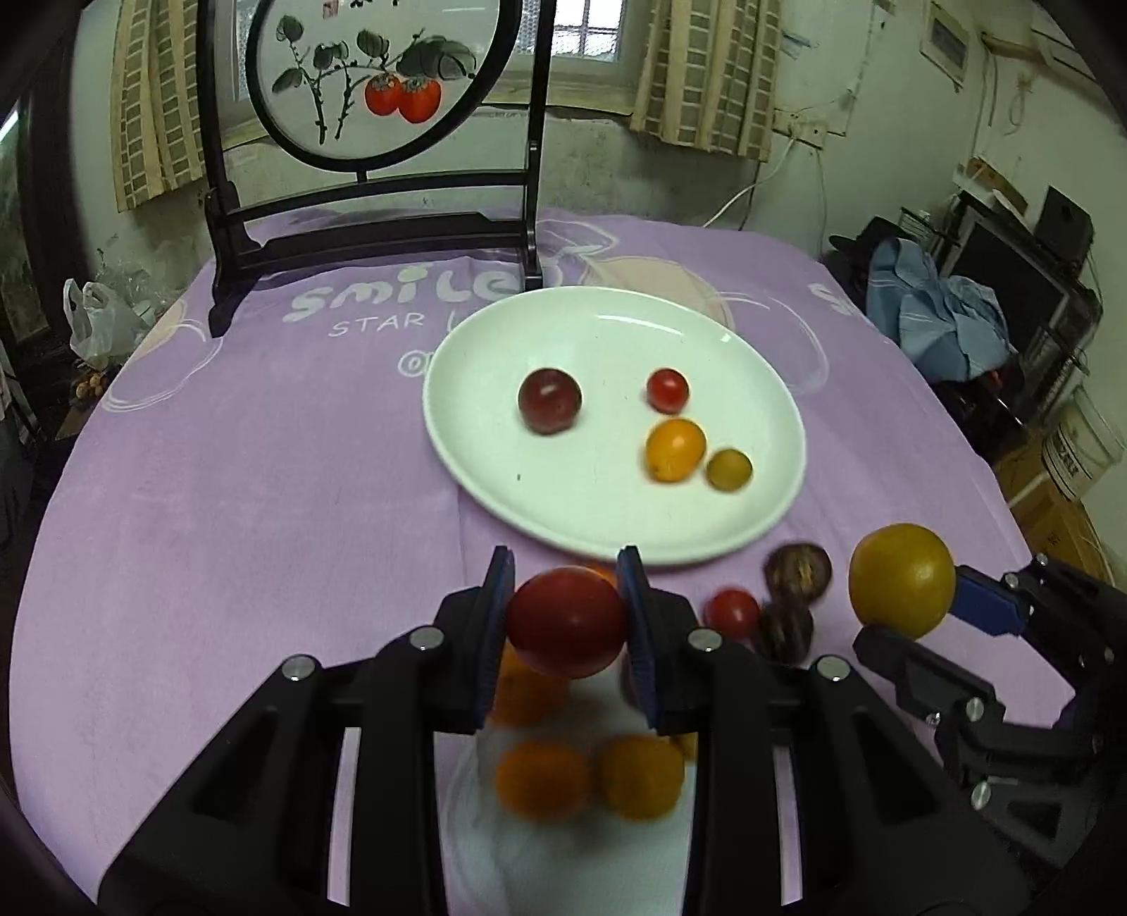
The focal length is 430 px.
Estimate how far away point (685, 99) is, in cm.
60.3
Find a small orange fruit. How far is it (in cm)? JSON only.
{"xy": [674, 448], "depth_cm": 24.2}
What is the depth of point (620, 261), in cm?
44.1
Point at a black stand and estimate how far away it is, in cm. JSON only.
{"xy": [373, 232], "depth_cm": 37.8}
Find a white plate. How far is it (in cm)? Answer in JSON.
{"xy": [492, 436], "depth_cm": 26.9}
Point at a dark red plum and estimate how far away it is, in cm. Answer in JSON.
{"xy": [549, 400], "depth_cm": 25.6}
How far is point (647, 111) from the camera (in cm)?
70.0
